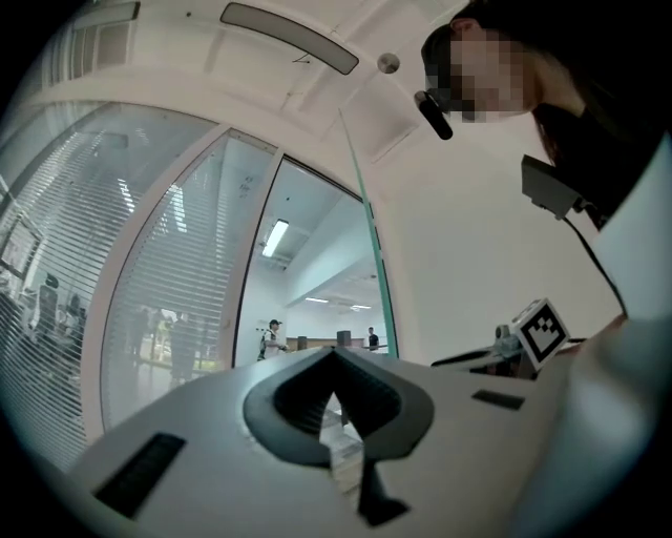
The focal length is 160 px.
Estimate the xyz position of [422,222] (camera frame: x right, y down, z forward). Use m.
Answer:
(0.766, -0.407, 1.257)

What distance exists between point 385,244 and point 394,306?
0.525 m

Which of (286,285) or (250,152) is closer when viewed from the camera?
(250,152)

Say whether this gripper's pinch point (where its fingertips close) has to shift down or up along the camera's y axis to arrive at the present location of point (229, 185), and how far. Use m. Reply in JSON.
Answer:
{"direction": "up", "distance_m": 0.467}

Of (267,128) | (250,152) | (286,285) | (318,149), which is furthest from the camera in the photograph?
(286,285)

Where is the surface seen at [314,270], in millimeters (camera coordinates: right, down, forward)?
(-382, 38, 2884)

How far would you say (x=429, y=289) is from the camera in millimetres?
1086

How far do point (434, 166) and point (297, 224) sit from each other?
2832 mm

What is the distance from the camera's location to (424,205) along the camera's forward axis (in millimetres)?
1272

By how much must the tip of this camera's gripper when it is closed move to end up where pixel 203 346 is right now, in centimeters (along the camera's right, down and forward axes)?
(-43.3, 19.7, 28.2)

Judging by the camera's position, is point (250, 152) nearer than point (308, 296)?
Yes

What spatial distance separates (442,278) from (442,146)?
4.596 ft

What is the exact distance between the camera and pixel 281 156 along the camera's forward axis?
96.0cm

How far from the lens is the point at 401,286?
3.823 ft

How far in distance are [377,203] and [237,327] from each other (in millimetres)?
1606

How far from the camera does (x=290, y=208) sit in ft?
10.070

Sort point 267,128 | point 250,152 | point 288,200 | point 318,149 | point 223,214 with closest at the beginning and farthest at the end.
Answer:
point 223,214
point 250,152
point 267,128
point 318,149
point 288,200

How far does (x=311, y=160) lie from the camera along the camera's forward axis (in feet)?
3.750

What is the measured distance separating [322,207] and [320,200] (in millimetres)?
177

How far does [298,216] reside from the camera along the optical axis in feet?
10.733

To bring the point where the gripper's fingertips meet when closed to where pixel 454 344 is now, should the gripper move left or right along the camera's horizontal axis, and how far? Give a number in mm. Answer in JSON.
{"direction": "right", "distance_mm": 778}

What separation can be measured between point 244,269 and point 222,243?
0.146 metres

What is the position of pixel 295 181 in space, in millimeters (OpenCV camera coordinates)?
(-710, -1567, 2585)

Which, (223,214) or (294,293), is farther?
(294,293)

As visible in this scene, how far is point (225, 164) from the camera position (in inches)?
26.43

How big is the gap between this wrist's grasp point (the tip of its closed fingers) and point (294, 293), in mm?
3416

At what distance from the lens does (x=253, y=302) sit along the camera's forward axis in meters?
3.248
